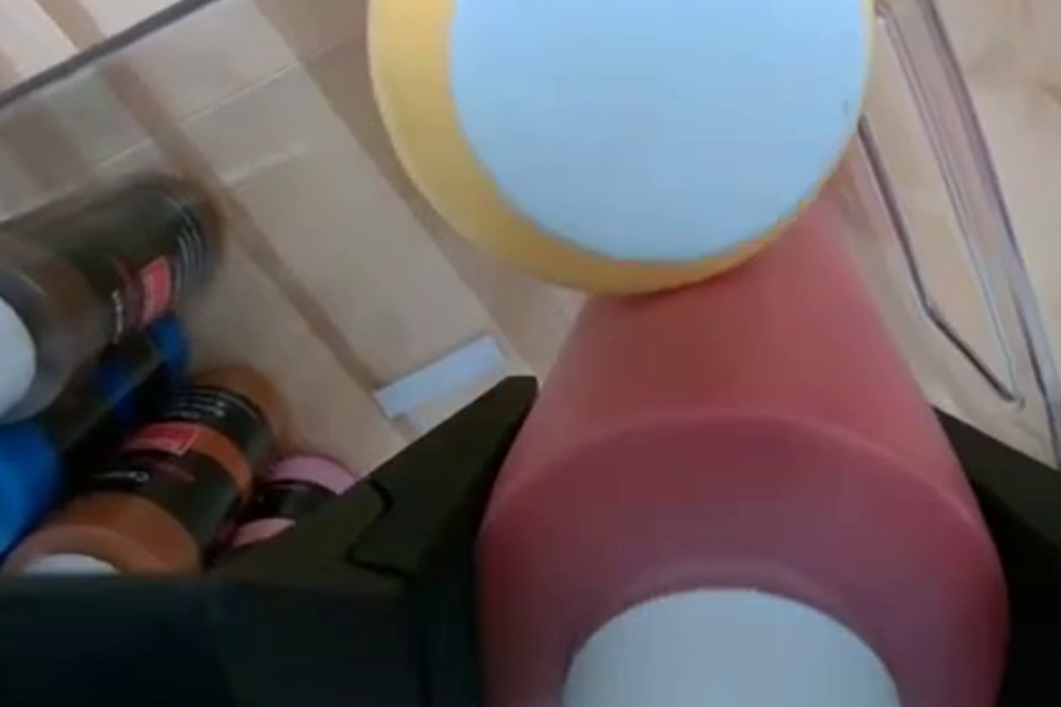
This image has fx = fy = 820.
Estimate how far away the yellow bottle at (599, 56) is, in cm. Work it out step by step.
Real size: about 4.6 cm
Edges: (369, 56), (866, 56)
Apparent size = 866 - 369 = 497 px
Distance from the camera = focal length * real size / apparent size = 820 * 4.6 / 497 = 7.6 cm
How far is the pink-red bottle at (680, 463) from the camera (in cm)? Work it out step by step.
Real size: about 3.9 cm
Edges: (507, 463), (956, 463)
Apparent size = 956 - 507 = 449 px
Distance from the camera = focal length * real size / apparent size = 820 * 3.9 / 449 = 7.1 cm
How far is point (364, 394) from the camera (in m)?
0.236
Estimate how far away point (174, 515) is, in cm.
17.7
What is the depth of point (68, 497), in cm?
17.1
